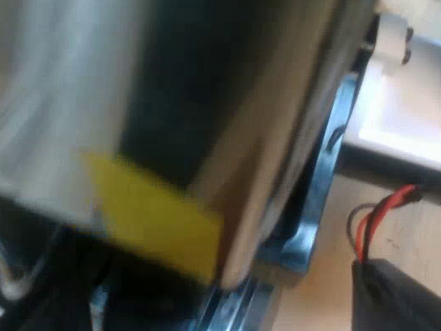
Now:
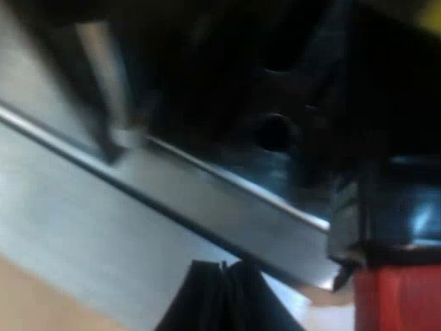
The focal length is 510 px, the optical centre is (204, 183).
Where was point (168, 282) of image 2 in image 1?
out of view
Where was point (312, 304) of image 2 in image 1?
out of view
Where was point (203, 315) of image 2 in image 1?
on the gripper
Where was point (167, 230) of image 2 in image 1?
out of view
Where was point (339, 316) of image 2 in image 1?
out of view
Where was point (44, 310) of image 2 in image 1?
out of view
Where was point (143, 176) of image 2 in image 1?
hidden
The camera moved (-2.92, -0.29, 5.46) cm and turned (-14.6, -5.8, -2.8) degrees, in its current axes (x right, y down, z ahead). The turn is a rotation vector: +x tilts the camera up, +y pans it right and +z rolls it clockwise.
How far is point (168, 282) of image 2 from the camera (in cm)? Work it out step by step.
In image 1: out of view, so can't triangulate
Depth ≈ 22.4 cm
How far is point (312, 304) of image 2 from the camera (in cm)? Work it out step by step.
In image 1: out of view, so can't triangulate
Depth ≈ 27.1 cm
